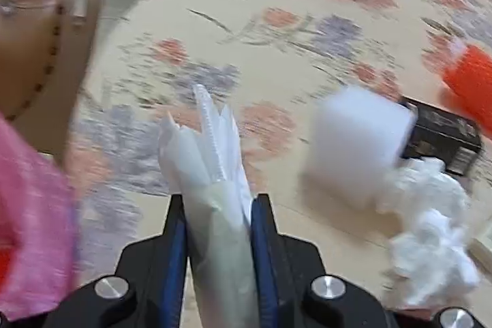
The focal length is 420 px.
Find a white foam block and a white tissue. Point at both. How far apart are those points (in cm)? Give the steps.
White foam block: pixel (360, 132), depth ≈ 27.8 cm
White tissue: pixel (202, 163), depth ≈ 12.4 cm
Difference across the image ≈ 10.2 cm
Depth difference = 27.8 - 12.4 = 15.4 cm
Straight-line distance = √(difference across the image² + depth difference²) = √(10.2² + 15.4²) = 18.5 cm
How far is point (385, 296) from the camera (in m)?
0.243
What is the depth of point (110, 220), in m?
0.269
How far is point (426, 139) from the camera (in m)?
0.335
